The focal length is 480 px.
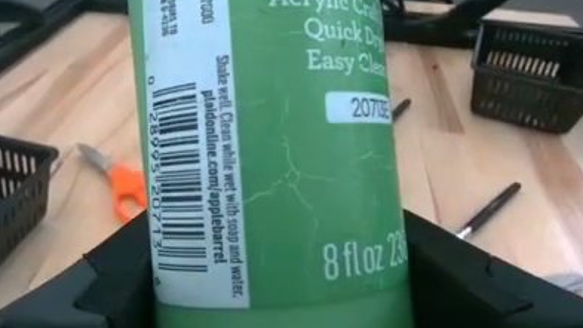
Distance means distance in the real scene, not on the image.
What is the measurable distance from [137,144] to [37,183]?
0.126 meters

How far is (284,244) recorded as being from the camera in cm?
6.6

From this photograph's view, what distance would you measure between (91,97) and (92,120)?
44 mm

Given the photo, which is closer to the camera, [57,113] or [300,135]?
[300,135]

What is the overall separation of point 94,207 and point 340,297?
313 millimetres

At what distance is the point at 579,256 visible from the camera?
14.04 inches

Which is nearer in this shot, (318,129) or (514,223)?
(318,129)

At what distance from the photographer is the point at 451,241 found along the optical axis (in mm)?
86

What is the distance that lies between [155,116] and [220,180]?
1.5cm

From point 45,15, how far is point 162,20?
1.991 feet

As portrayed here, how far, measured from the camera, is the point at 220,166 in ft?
0.217

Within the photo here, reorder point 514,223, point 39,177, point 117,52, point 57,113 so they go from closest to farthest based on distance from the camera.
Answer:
point 39,177 < point 514,223 < point 57,113 < point 117,52

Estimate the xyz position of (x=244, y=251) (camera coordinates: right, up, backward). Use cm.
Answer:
(-0.7, -1.2, -6.6)

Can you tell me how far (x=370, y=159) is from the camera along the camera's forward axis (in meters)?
0.072

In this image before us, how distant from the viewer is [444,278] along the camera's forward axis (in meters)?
0.075

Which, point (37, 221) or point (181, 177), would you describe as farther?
point (37, 221)

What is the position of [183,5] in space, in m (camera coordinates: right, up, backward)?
(-0.016, 0.023, -0.068)

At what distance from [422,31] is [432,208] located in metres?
0.333

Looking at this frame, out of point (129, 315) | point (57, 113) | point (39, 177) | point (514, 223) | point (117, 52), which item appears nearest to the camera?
point (129, 315)

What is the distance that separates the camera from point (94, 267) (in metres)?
0.068

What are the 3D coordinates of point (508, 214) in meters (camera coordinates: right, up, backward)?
(0.160, -0.037, -0.384)

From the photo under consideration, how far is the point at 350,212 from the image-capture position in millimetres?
69

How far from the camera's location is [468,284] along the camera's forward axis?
7.1 centimetres
